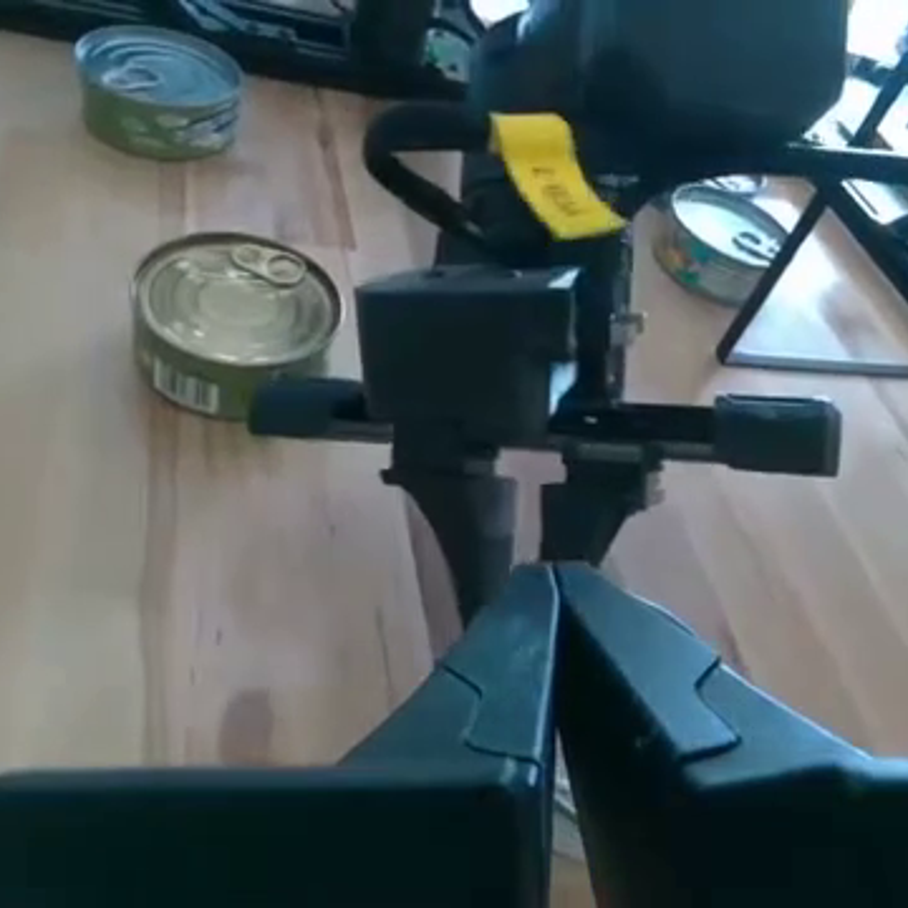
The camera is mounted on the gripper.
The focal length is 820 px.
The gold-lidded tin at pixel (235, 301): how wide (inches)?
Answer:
3in
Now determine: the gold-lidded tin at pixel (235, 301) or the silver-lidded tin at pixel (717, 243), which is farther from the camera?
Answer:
the silver-lidded tin
